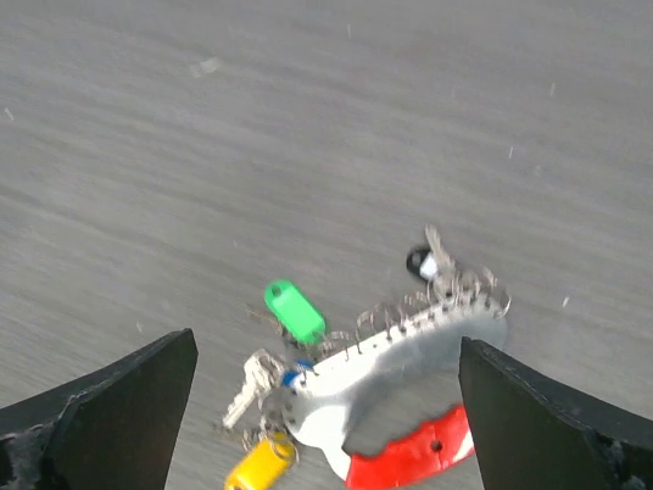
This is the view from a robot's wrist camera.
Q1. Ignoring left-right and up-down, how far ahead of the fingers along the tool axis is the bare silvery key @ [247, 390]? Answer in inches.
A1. 2.6 inches

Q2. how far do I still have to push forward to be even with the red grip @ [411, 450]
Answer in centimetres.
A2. 2.8 centimetres

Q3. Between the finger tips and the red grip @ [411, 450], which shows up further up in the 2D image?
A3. the finger tips

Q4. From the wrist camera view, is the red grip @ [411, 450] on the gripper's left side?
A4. no

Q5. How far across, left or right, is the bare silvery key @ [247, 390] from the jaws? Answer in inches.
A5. 2.0 inches left

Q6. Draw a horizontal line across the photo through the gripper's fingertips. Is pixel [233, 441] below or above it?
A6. below

